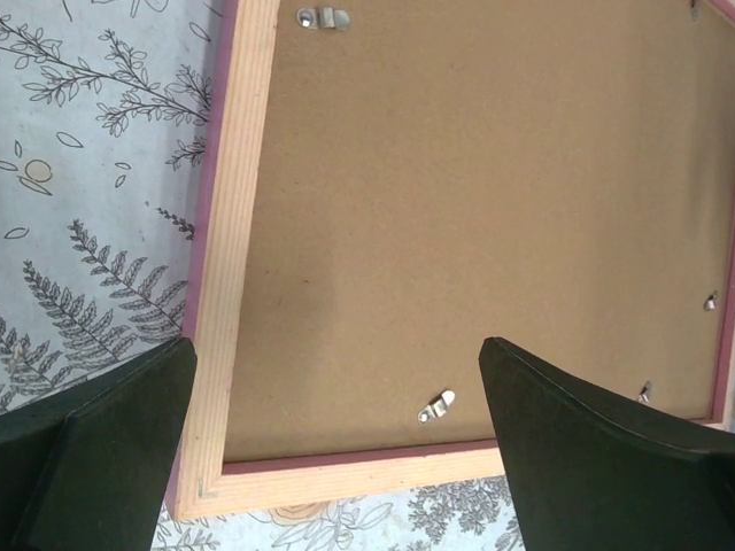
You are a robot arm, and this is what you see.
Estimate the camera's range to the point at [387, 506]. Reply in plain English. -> The camera is separated from the point at [387, 506] by 24.4 cm.
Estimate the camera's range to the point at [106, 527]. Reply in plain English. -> The camera is separated from the point at [106, 527] by 9.0 cm.
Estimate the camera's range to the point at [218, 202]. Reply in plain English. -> The camera is separated from the point at [218, 202] by 17.2 cm.
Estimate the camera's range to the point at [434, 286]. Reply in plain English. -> The camera is separated from the point at [434, 286] by 24.0 cm.
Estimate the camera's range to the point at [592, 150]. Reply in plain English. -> The camera is separated from the point at [592, 150] by 30.3 cm.
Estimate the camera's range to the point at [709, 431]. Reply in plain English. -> The camera is separated from the point at [709, 431] by 7.9 cm.
